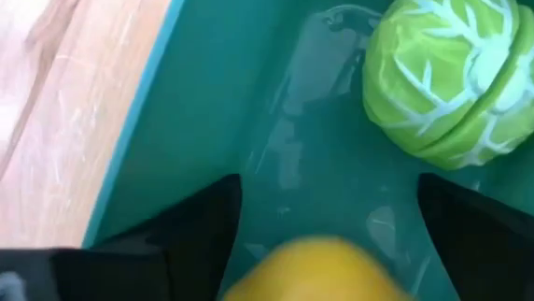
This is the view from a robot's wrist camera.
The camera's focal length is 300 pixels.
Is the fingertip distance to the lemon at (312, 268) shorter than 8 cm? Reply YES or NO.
YES
